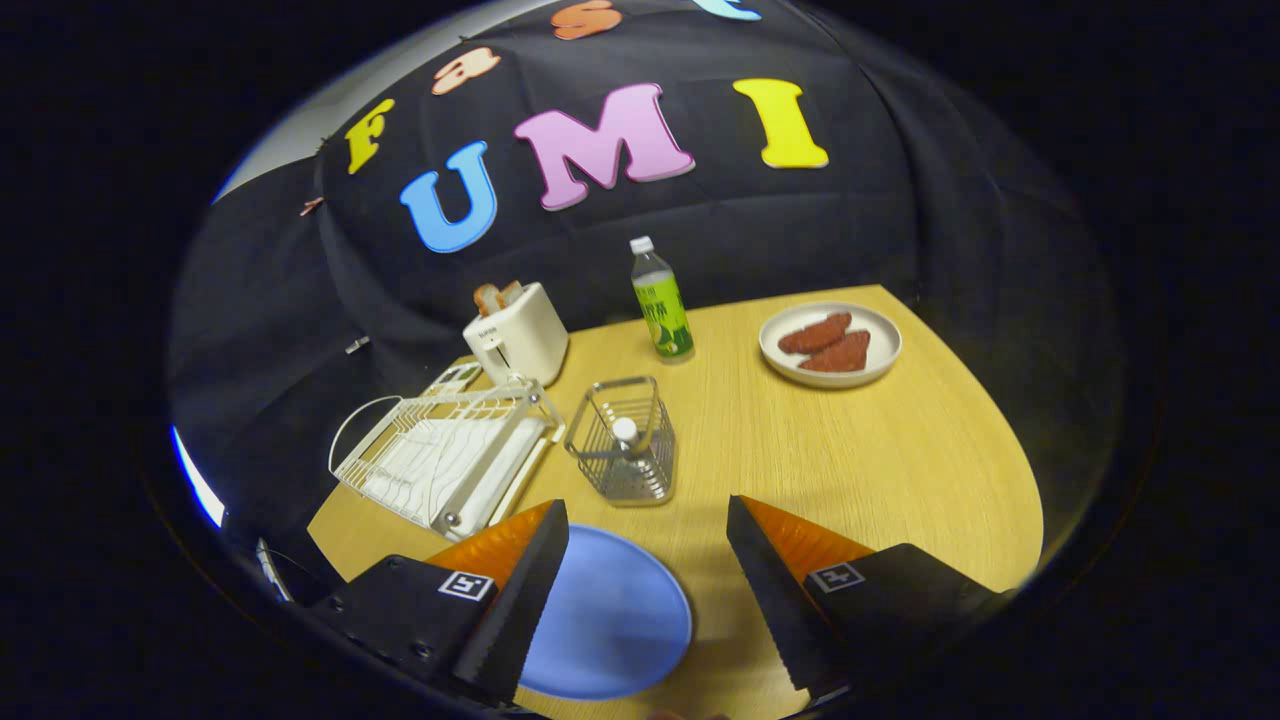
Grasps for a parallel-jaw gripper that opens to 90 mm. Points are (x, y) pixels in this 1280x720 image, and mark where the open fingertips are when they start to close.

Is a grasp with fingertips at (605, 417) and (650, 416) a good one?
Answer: No

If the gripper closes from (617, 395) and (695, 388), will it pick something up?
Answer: No

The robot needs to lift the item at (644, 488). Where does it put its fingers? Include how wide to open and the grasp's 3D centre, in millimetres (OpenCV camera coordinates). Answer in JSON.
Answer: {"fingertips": [[588, 419], [670, 413]], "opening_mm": 86, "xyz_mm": [-20, 47, 305]}

